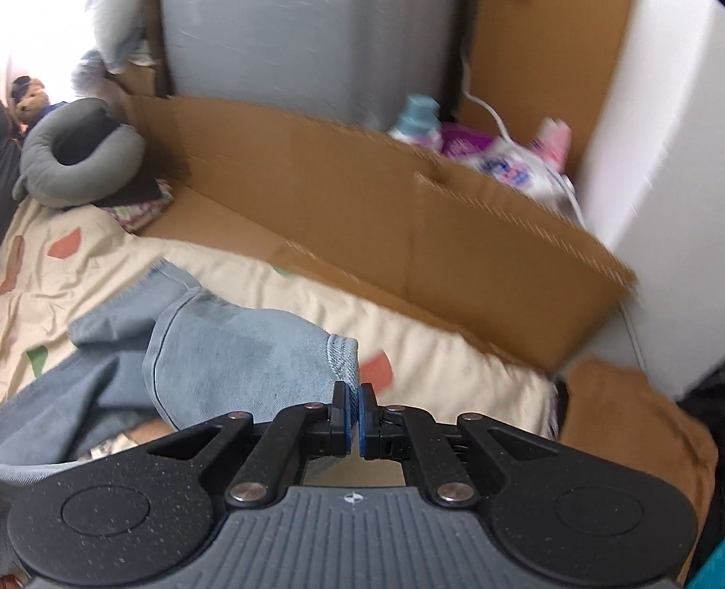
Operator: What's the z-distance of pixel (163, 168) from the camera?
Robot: Close to 0.653 meters.
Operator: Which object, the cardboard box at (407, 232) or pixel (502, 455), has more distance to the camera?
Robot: The cardboard box at (407, 232) is further.
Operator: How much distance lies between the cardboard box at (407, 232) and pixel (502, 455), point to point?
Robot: I get 0.362 meters.
